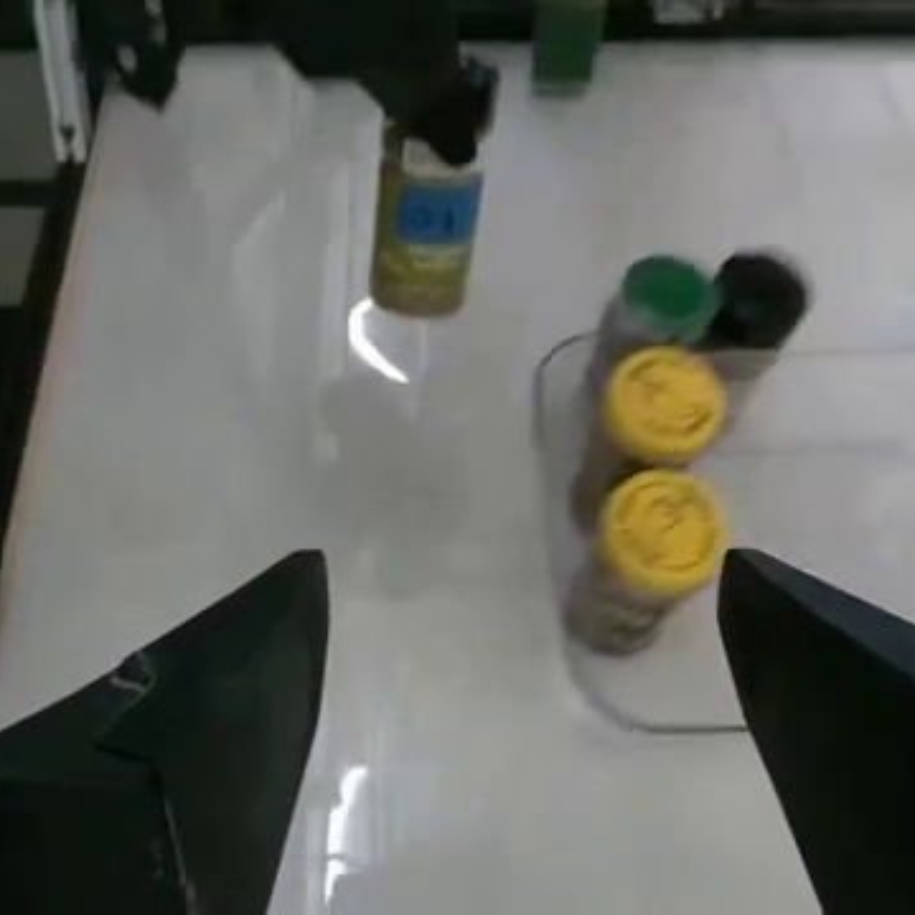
The TCP must translate sideways to align with the yellow lid located at x=664, y=392, by 7.1 centimeters to the right.
The gap from the gripper tips to the yellow-lidded spice jar located at x=664, y=532 is around 21.6 centimeters.
